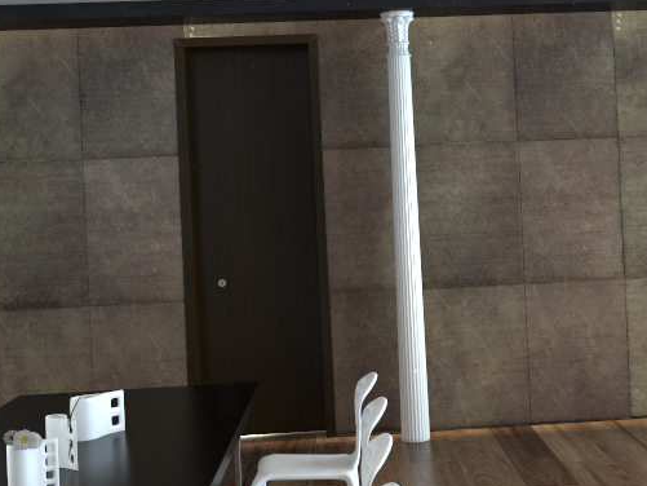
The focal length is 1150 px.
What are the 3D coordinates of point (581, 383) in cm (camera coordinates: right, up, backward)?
(182, -99, -801)

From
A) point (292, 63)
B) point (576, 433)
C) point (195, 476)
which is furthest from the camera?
point (292, 63)

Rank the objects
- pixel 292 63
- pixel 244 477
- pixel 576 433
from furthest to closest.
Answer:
pixel 292 63, pixel 576 433, pixel 244 477

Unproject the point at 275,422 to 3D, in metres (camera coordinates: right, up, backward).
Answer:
(-0.33, -1.27, -8.29)

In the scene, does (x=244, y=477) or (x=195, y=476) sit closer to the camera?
(x=195, y=476)

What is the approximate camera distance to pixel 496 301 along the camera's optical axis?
8.00m

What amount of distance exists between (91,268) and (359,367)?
1962mm

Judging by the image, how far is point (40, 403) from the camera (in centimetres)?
566

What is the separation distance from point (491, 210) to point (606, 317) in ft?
3.67

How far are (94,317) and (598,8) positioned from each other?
4065 millimetres

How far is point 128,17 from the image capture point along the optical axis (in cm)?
757

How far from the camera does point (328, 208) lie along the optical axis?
800 cm

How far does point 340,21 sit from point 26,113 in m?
2.23

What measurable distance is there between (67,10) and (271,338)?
2628 millimetres

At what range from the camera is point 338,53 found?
313 inches

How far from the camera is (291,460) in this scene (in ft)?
17.6

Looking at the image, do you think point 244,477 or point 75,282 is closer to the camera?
point 244,477

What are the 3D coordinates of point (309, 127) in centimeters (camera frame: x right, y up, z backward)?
(-10, 83, -822)

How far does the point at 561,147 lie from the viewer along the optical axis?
795 cm

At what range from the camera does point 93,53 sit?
26.2 feet

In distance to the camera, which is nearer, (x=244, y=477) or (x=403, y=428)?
(x=244, y=477)

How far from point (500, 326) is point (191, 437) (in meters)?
3.84

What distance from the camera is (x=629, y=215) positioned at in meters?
7.97
